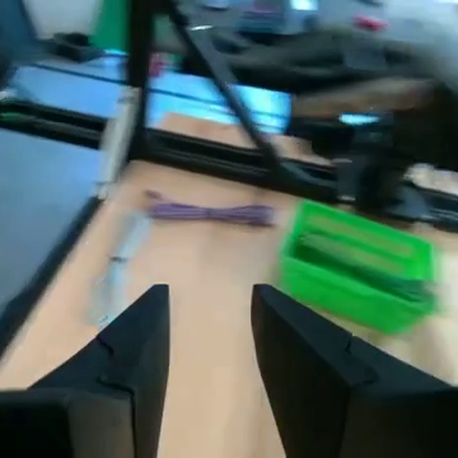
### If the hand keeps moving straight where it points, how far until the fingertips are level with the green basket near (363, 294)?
About 10.0 inches.

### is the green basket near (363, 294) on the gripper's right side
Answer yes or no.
Yes.

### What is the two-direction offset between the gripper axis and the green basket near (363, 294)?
Right by 6.6 inches and down by 5.6 inches.

